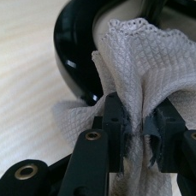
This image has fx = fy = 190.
The segment joining point (127, 61) and the bunched grey-white cloth @ (156, 60) has a length of 2.0 cm.
The distance of point (170, 116) from point (128, 40) is about 4.9 cm.
Along the camera's viewing axis, point (170, 116) is 7.8 cm out.
Between point (127, 61) and point (166, 165), the greater distance from the camera belongs to point (127, 61).
Measured from the camera, the bunched grey-white cloth @ (156, 60) is 10.4 cm away.
